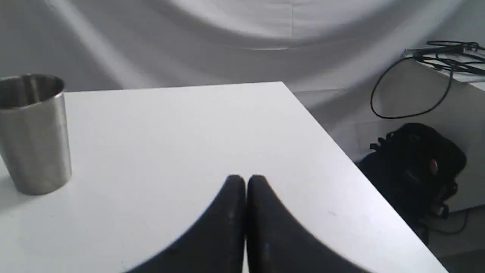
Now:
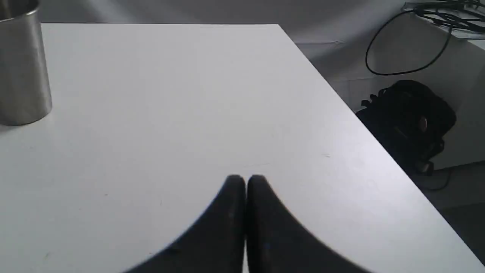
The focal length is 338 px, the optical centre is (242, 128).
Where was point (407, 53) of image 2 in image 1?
[411, 97]
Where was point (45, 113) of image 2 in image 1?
[65, 180]
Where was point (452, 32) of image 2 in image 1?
[453, 76]
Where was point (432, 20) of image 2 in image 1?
[432, 65]
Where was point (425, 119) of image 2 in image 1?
[435, 161]
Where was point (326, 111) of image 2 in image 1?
[329, 167]
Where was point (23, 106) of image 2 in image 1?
[46, 177]
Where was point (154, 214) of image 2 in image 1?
out of view
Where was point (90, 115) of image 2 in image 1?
[106, 181]
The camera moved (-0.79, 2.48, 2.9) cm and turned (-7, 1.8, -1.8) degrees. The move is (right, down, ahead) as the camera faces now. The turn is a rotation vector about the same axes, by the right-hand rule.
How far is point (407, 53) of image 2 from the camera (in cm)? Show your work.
Same point in image 1: (411, 97)
Lens distortion: small
With the camera's turn undone = (411, 97) rotated by (7, -1.8, 1.8) degrees = (402, 61)
Parallax in y = 61 - 53 = 8 px, too small to triangulate
Estimated depth: about 153.0 cm
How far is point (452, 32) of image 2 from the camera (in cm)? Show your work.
Same point in image 1: (453, 76)
Lens distortion: small
With the camera's turn undone = (453, 76) rotated by (7, -1.8, 1.8) degrees = (446, 41)
Parallax in y = 41 - 32 = 9 px, too small to triangulate
Estimated depth: about 134.6 cm
